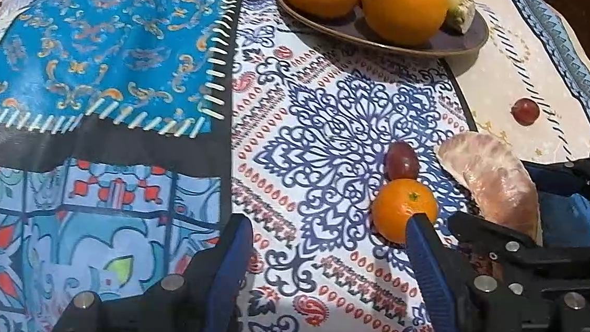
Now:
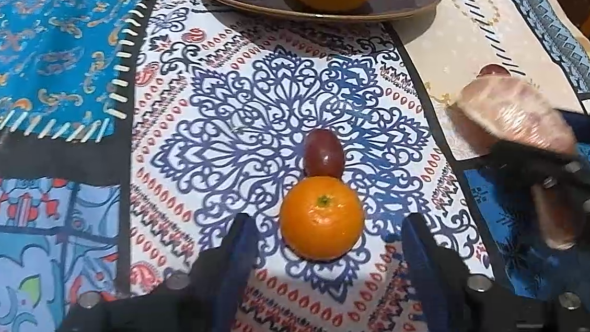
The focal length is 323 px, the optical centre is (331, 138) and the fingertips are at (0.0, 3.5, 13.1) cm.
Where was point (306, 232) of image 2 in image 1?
[399, 221]
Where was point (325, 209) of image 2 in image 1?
[415, 203]
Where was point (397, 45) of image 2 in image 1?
[450, 78]
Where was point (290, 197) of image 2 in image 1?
[383, 193]
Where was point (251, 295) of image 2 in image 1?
[345, 272]
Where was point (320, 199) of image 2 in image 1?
[411, 195]
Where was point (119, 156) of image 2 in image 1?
[220, 152]
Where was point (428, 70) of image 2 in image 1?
[474, 100]
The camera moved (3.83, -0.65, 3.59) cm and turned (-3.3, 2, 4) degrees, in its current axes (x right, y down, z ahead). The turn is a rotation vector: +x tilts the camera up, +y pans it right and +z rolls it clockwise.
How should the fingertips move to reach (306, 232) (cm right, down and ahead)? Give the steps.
Same point in image 1: (399, 221)
Lens distortion: small
Without the rotation = (399, 221) rotated by (3.3, -2, -4) degrees = (391, 197)
Disparity in x = 391 - 306 = 85 px
Pixels from centre = 391 - 331 = 60 px
Depth = (focal length * move right - pixels from centre * move ahead) / disparity = (323 * 3.83 - 60 * 3.59) / 85 = (1237.09 - 215.4) / 85 = 1021.69 / 85 = 12.0 cm
Right of the camera = (x - centre x) * depth / focal length = (306 - 331) * 12.0 / 323 = -0.9 cm
Down from the camera = (y - centre y) * depth / focal length = (232 - 138) * 12.0 / 323 = 3.5 cm
Offset = (right, down, depth) - fingertips = (-0.9, 3.5, 12.0) - (0.0, 3.5, 13.1) = (-0.9, 0.0, -1.1) cm
Between the fingers? yes
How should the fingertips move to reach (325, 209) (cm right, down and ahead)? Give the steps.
Same point in image 1: (415, 203)
Lens distortion: small
Without the rotation = (415, 203) rotated by (3.3, -2, -4) degrees = (406, 178)
Disparity in x = 406 - 325 = 81 px
Pixels from centre = 406 - 331 = 75 px
Depth = (focal length * move right - pixels from centre * move ahead) / disparity = (323 * 3.83 - 75 * 3.59) / 81 = (1237.09 - 269.25) / 81 = 967.84 / 81 = 11.9 cm
Right of the camera = (x - centre x) * depth / focal length = (325 - 331) * 11.9 / 323 = -0.2 cm
Down from the camera = (y - centre y) * depth / focal length = (209 - 138) * 11.9 / 323 = 2.6 cm
Offset = (right, down, depth) - fingertips = (-0.2, 2.6, 11.9) - (0.0, 3.5, 13.1) = (-0.2, -0.9, -1.2) cm
Between the fingers? maybe
